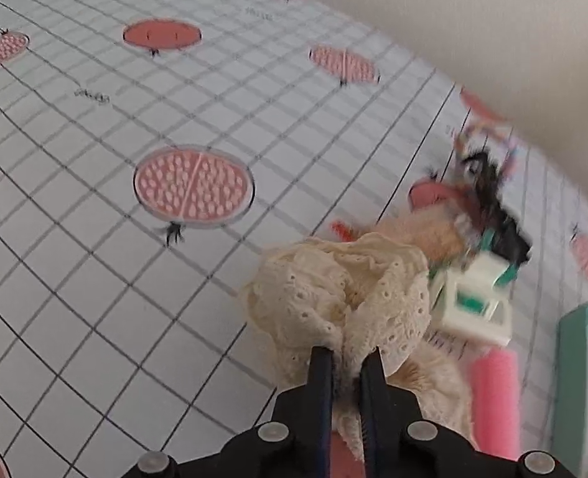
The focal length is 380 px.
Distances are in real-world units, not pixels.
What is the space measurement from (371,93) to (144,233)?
0.777ft

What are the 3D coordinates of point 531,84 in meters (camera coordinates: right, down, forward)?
(0.287, -0.199, 0.379)

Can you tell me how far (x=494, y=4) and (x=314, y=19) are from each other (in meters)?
0.216

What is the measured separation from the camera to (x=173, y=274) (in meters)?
0.185

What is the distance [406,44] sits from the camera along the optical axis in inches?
17.09

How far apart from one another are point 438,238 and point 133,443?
196 millimetres

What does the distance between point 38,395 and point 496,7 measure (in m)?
0.534

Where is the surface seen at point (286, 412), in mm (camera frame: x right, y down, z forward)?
(-3, 42, 85)

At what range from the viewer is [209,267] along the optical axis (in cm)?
19.3

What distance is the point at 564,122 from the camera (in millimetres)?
382

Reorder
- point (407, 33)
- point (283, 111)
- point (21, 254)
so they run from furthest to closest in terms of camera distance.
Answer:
1. point (407, 33)
2. point (283, 111)
3. point (21, 254)

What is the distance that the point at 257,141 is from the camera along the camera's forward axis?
0.820 feet

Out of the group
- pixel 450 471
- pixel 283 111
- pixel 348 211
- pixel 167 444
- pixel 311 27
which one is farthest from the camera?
pixel 311 27

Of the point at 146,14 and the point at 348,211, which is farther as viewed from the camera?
the point at 146,14

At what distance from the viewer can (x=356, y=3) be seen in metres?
0.429

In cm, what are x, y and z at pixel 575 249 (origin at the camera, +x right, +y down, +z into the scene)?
(28.0, 0.7, 30.8)

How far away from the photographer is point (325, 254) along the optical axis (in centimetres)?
13.7

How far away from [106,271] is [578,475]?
0.289 meters

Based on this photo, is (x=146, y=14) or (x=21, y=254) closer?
(x=21, y=254)

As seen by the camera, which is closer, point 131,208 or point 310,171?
point 131,208

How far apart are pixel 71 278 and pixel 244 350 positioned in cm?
9.5

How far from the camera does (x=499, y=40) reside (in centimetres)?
36.9

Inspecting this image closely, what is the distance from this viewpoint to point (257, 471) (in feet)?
0.211
